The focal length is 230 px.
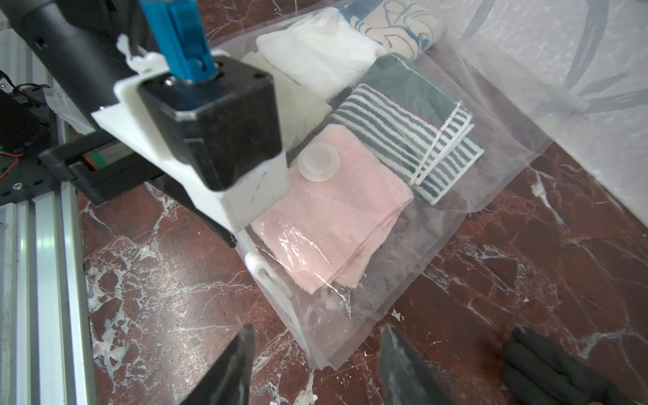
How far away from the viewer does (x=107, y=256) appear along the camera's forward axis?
0.279m

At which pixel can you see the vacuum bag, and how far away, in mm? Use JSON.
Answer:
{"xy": [432, 230], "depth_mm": 313}

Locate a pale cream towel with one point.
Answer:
(297, 108)

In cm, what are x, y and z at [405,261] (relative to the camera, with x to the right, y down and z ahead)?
(11.4, 7.0, 29.4)

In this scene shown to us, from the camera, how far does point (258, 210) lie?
86mm

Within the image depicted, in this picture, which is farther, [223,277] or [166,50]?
[223,277]

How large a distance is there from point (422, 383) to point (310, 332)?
216mm

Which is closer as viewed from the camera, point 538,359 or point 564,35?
point 538,359

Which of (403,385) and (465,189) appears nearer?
(403,385)

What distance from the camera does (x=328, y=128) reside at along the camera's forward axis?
0.327 meters

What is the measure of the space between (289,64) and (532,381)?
1.619 ft

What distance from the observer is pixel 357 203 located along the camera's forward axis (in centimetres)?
28.1

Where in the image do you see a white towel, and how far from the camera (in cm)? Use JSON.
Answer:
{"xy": [316, 59], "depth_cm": 38.5}

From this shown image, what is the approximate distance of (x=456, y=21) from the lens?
1.608 feet

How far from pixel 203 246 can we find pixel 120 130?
218 millimetres

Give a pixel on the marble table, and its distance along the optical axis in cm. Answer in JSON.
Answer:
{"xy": [176, 280], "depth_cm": 27.2}

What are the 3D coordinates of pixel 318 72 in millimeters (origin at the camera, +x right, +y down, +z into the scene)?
(2, -202, 375)

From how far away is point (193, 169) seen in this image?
0.238ft

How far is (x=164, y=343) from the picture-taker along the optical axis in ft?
0.808

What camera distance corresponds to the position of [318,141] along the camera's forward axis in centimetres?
31.4

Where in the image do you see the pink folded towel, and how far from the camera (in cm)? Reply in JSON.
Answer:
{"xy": [336, 213], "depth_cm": 27.4}

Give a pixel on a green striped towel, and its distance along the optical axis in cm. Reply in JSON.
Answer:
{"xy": [414, 140], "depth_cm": 33.3}

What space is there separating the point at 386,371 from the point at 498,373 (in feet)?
0.871
